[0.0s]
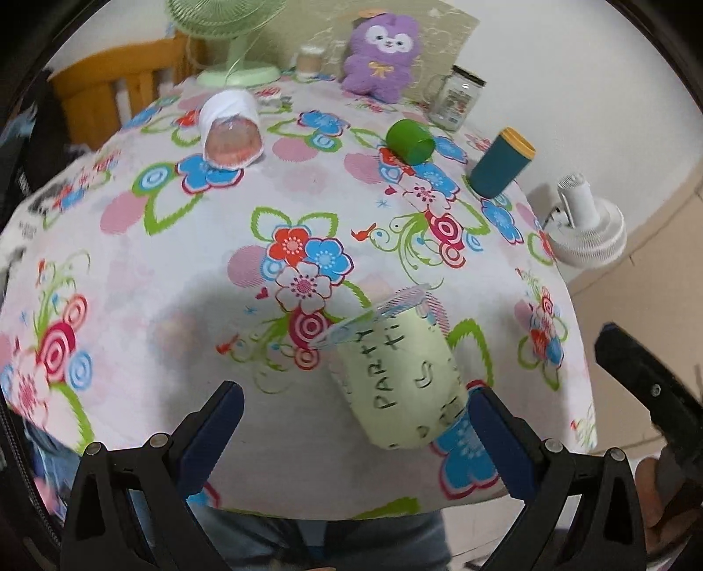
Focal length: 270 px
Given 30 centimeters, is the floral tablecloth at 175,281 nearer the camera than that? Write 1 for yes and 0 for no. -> 1
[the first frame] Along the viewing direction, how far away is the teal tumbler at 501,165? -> 28.8 centimeters.
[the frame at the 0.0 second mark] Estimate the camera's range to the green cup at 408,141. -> 28.4 centimeters.
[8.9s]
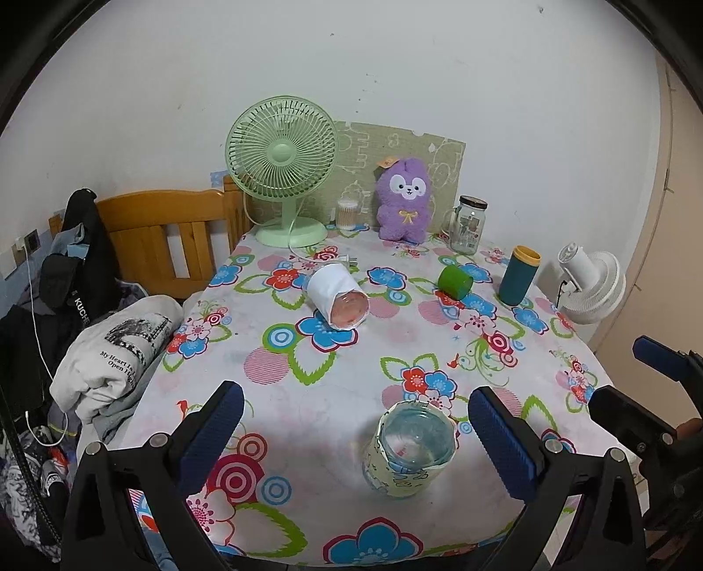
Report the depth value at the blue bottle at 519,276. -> 42.7 centimeters.
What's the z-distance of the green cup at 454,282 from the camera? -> 43.9 centimeters.
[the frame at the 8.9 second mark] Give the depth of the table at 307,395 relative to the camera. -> 27.7 centimeters.
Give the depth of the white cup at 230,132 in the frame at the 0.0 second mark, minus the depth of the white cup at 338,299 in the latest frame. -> -14.4 centimeters.
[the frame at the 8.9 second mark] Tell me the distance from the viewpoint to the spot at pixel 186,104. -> 46.5 centimeters.
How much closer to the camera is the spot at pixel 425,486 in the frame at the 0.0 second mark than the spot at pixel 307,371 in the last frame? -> 15.4 centimeters.
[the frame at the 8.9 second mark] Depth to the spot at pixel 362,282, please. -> 47.7 centimeters.
